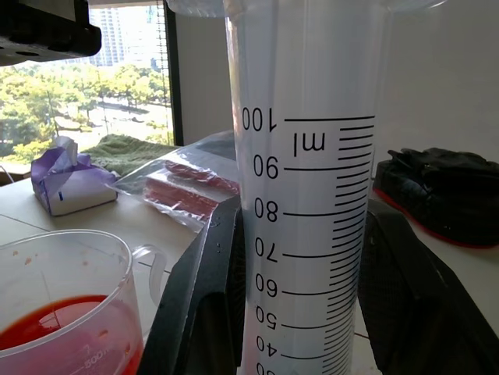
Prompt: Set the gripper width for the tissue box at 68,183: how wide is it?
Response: Best guess: 105 millimetres.

